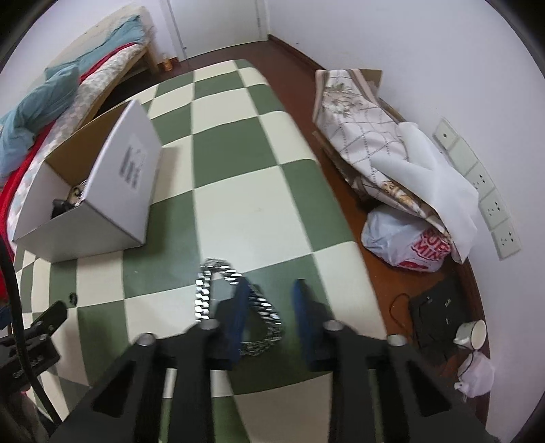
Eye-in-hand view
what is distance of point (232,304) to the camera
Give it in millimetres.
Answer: 93 millimetres.
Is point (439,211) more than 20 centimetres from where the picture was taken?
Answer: Yes.
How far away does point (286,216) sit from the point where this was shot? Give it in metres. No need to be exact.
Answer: 0.15 metres.
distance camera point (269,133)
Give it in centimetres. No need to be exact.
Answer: 19 centimetres.
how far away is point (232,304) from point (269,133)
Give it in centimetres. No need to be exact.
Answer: 16 centimetres.
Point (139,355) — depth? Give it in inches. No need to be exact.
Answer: 2 inches.
